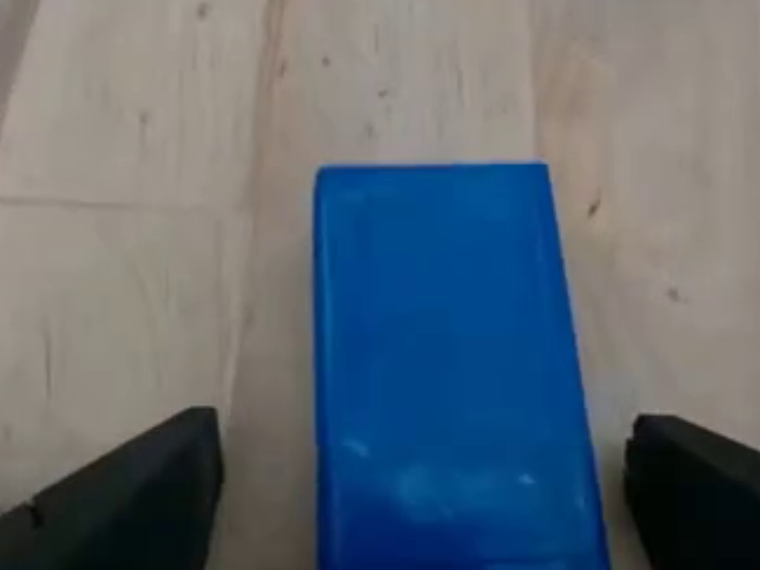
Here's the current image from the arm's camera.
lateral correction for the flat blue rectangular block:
4 millimeters to the right
